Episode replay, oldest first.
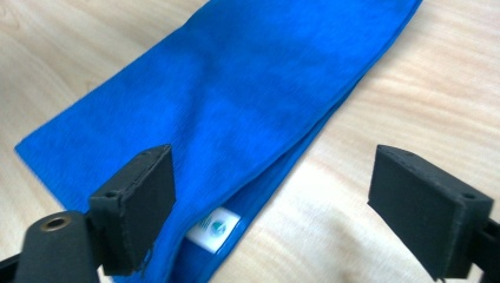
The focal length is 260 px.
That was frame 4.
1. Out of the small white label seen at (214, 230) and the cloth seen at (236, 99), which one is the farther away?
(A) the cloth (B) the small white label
A
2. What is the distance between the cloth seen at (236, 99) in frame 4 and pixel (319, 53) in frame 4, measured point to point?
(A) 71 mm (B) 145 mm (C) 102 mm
A
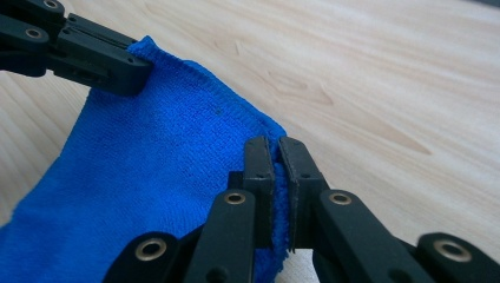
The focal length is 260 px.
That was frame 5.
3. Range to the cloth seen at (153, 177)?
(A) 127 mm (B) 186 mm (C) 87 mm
A
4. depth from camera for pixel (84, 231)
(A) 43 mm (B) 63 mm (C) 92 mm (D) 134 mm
D
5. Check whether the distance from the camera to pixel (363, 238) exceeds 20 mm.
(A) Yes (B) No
A
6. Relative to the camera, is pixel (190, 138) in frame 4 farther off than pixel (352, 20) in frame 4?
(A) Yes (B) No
B
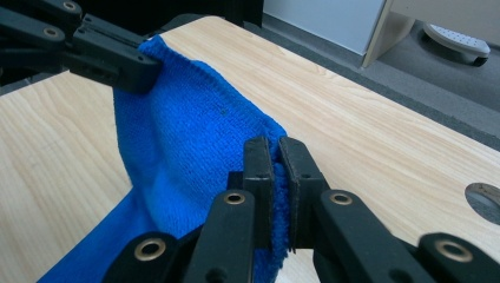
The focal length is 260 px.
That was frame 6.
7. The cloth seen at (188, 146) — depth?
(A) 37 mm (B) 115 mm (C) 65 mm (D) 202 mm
B
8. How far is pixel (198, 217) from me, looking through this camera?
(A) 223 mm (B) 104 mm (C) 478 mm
B
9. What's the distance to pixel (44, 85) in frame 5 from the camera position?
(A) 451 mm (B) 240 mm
B
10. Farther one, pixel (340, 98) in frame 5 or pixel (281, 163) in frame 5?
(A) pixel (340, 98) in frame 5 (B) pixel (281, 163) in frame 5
A
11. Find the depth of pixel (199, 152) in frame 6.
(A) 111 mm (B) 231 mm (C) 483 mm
A
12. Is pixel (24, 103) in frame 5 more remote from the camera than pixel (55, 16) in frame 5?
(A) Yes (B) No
A
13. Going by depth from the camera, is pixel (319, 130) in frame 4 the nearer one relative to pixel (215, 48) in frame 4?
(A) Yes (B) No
A
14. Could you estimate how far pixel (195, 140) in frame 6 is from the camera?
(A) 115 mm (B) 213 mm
A
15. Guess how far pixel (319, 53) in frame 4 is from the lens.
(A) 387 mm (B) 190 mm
B
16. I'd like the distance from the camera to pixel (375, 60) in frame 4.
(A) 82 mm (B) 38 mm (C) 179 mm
C
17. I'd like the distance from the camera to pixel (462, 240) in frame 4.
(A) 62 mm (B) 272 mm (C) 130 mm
A
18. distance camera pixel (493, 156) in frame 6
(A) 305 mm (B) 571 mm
A
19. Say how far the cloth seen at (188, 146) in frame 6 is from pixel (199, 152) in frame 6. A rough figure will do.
7 mm
